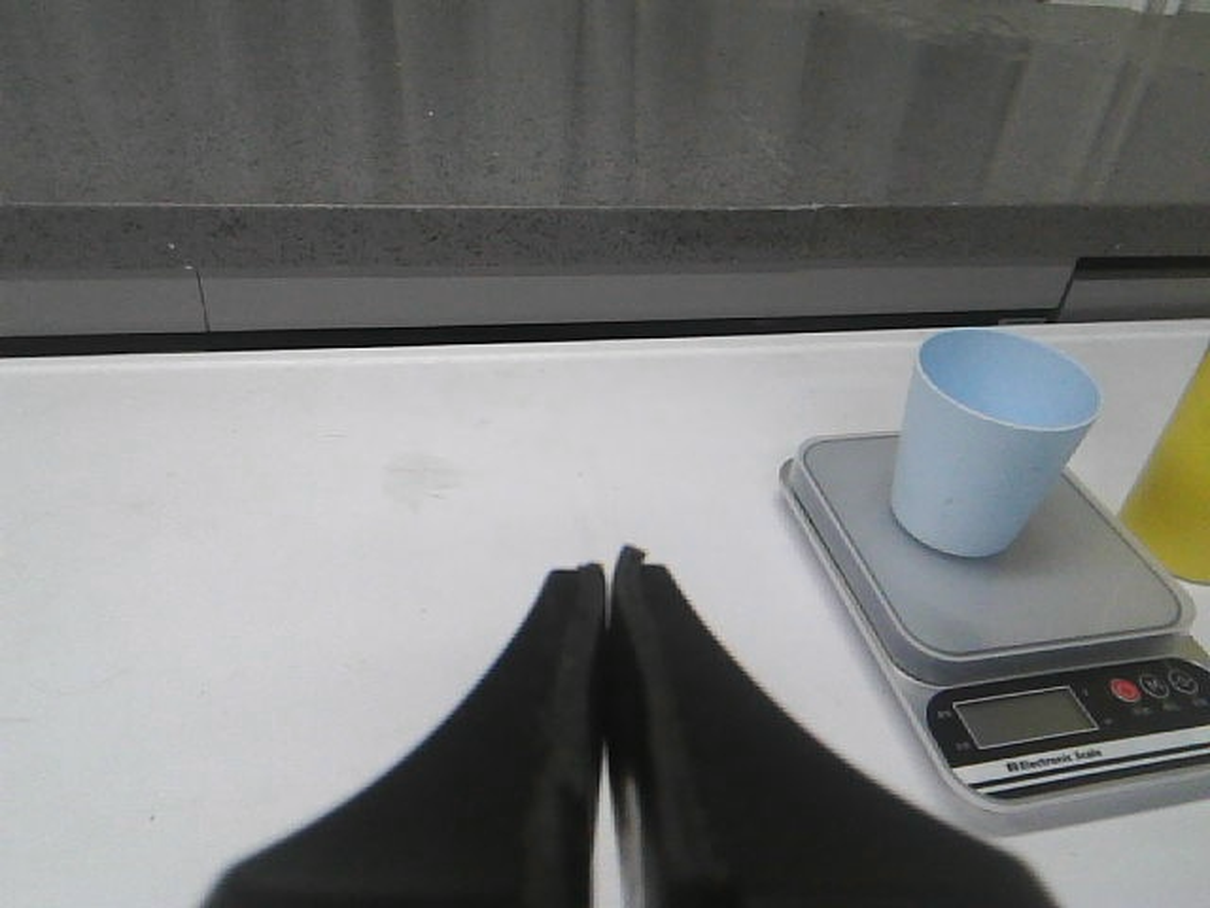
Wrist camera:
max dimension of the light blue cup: 100 millimeters.
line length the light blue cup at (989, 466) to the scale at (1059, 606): 75 millimeters.
